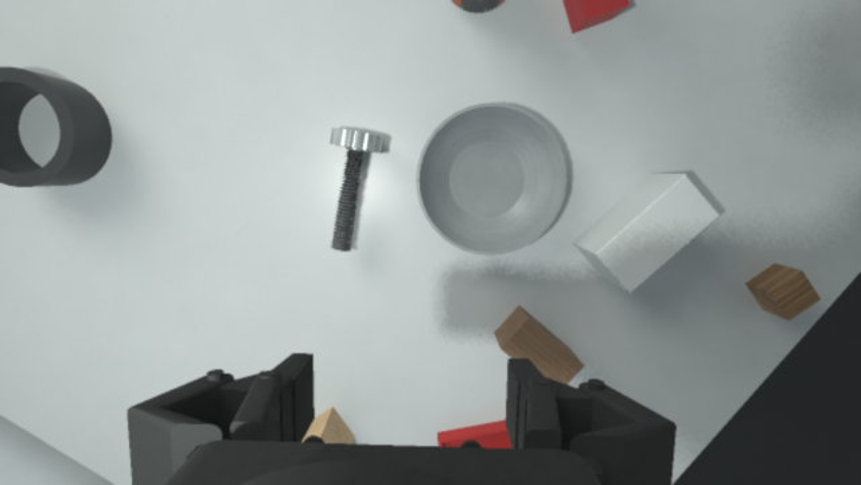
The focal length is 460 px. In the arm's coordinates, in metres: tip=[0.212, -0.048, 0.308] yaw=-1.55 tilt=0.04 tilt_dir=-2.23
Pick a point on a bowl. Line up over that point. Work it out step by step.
Bowl: pixel (491, 178)
Where the gripper would land: (421, 246)
Offset right in the picture ≈ 0.066 m
Offset up in the picture ≈ 0.068 m
Picture right, in the arm's axes = (cos(yaw), sin(yaw)) = (cos(-1.55), sin(-1.55)) = (0.021, -1.000)
Picture up, in the arm's axes = (-sin(yaw), cos(yaw)) = (1.000, 0.021)
Move = offset right · picture right + offset up · picture up = 0.066 · (0.021, -1.000) + 0.068 · (1.000, 0.021) = (0.069, -0.065) m
New position = tip + move = (0.212, -0.048) + (0.069, -0.065) = (0.281, -0.113) m
Distance to move = √(0.069² + (-0.065)²) = 0.095 m
Lined up before moving (within 0.02 m)? 0.095 ≥ 0.02, so no
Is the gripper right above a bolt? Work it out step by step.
Bolt: pixel (350, 182)
Where the gripper would land: (421, 246)
Offset right in the picture ≈ -0.065 m
Offset up in the picture ≈ 0.062 m
Picture right, in the arm's axes = (cos(yaw), sin(yaw)) = (cos(-1.55), sin(-1.55)) = (0.021, -1.000)
Picture up, in the arm's axes = (-sin(yaw), cos(yaw)) = (1.000, 0.021)
Move = offset right · picture right + offset up · picture up = -0.065 · (0.021, -1.000) + 0.062 · (1.000, 0.021) = (0.061, 0.066) m
New position = tip + move = (0.212, -0.048) + (0.061, 0.066) = (0.273, 0.018) m
Distance to move = √(0.061² + 0.066²) = 0.090 m
Lined up (within 0.02 m)? 0.090 ≥ 0.02, so no
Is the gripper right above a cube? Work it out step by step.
Cube: pixel (783, 291)
Where the gripper would land: (421, 246)
Offset right in the picture ≈ 0.339 m
Offset up in the picture ≈ -0.033 m
Picture right, in the arm's axes = (cos(yaw), sin(yaw)) = (cos(-1.55), sin(-1.55)) = (0.021, -1.000)
Picture up, in the arm's axes = (-sin(yaw), cos(yaw)) = (1.000, 0.021)
Move = offset right · picture right + offset up · picture up = 0.339 · (0.021, -1.000) + (-0.033) · (1.000, 0.021) = (-0.026, -0.340) m
New position = tip + move = (0.212, -0.048) + (-0.026, -0.340) = (0.186, -0.388) m
Distance to move = √((-0.026)² + (-0.340)²) = 0.341 m
Lined up (within 0.02 m)? 0.341 ≥ 0.02, so no
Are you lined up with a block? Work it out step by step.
Block: pixel (537, 346)
Where the gripper would land: (421, 246)
Offset right in the picture ≈ 0.109 m
Offset up in the picture ≈ -0.086 m
Picture right, in the arm's axes = (cos(yaw), sin(yaw)) = (cos(-1.55), sin(-1.55)) = (0.021, -1.000)
Picture up, in the arm's axes = (-sin(yaw), cos(yaw)) = (1.000, 0.021)
Move = offset right · picture right + offset up · picture up = 0.109 · (0.021, -1.000) + (-0.086) · (1.000, 0.021) = (-0.084, -0.111) m
New position = tip + move = (0.212, -0.048) + (-0.084, -0.111) = (0.128, -0.159) m
Distance to move = √((-0.084)² + (-0.111)²) = 0.139 m
Lined up (within 0.02 m)? 0.139 ≥ 0.02, so no
